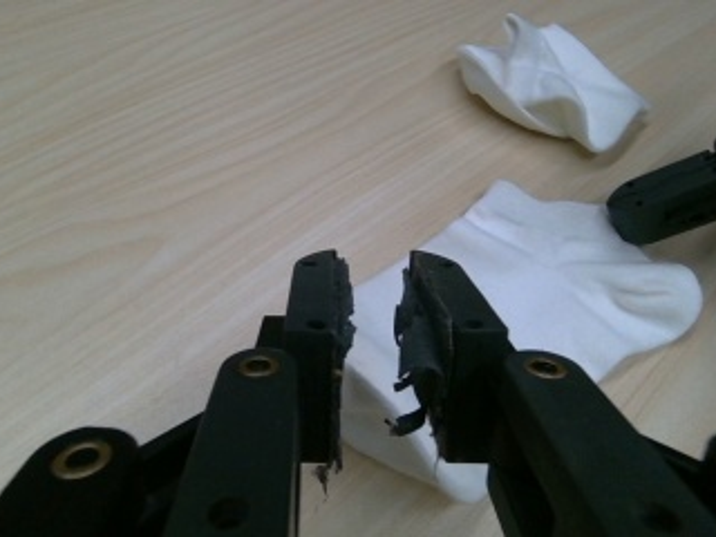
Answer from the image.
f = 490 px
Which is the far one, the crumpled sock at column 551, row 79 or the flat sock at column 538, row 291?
Looking at the crumpled sock at column 551, row 79 and the flat sock at column 538, row 291, the one further back is the crumpled sock.
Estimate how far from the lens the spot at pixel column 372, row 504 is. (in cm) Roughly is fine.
The distance from the camera to the spot at pixel column 372, row 504 is 15 centimetres.
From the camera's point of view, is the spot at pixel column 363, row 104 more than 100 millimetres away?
yes
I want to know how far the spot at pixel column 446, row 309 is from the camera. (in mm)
The camera sees the spot at pixel column 446, row 309 at a depth of 79 millimetres.
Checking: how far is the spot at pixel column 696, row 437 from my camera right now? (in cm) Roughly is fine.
The spot at pixel column 696, row 437 has a depth from the camera of 17 centimetres.
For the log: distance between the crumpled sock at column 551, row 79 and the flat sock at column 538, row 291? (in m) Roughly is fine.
From the crumpled sock at column 551, row 79 to the flat sock at column 538, row 291 it is 0.12 metres.
